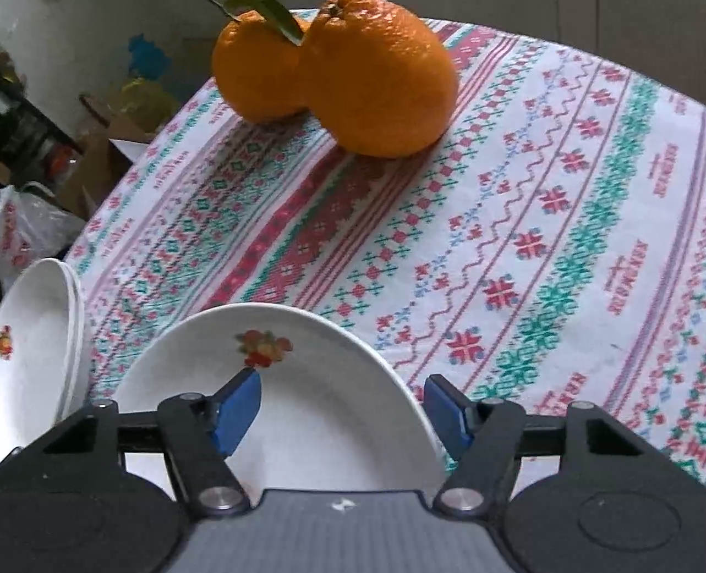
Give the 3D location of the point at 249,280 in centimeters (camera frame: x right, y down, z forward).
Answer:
(-5.7, -0.3, 22.3)

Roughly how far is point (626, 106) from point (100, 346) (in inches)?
14.84

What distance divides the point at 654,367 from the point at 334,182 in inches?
7.49

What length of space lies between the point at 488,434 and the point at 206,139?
0.993 ft

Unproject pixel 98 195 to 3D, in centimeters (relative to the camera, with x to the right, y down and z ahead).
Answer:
(-69.0, -24.8, 93.9)

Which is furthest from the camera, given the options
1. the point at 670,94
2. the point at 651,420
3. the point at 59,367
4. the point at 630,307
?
the point at 59,367

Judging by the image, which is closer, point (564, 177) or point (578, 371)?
point (578, 371)

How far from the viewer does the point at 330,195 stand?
226 millimetres

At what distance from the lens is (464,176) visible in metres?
0.20

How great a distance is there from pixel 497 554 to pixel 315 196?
0.21 metres

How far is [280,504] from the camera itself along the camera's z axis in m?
0.06

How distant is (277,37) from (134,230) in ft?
0.59

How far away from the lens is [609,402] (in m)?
0.14

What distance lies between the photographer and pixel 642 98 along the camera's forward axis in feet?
0.59

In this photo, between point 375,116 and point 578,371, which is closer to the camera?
point 578,371

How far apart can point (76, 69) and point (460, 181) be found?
172.7cm

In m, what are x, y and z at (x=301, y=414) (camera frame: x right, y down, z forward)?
(-0.020, 0.052, 0.159)

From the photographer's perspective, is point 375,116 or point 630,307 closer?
point 630,307

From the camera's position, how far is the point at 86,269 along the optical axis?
0.959 ft

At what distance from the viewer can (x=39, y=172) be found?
3.855 feet

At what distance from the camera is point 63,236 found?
0.98 m

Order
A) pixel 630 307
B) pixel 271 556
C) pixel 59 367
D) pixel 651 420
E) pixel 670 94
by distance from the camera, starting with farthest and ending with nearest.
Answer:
pixel 59 367 → pixel 670 94 → pixel 630 307 → pixel 651 420 → pixel 271 556

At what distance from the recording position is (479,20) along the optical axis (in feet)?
2.47
